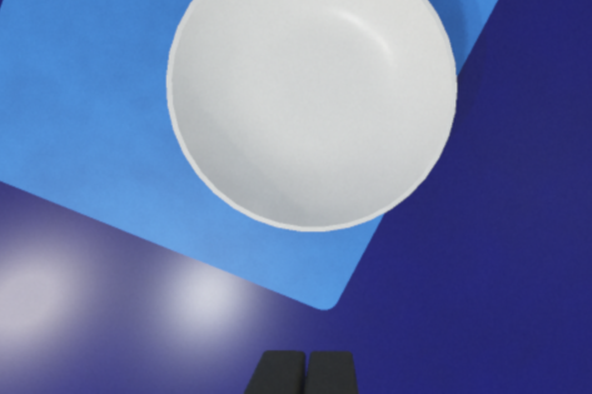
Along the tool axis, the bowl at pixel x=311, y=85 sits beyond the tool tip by twenty-four centimetres.
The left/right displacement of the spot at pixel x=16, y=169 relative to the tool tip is twenty-one centimetres left.
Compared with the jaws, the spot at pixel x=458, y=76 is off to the right.
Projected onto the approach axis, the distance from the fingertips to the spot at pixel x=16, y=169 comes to twenty-three centimetres.
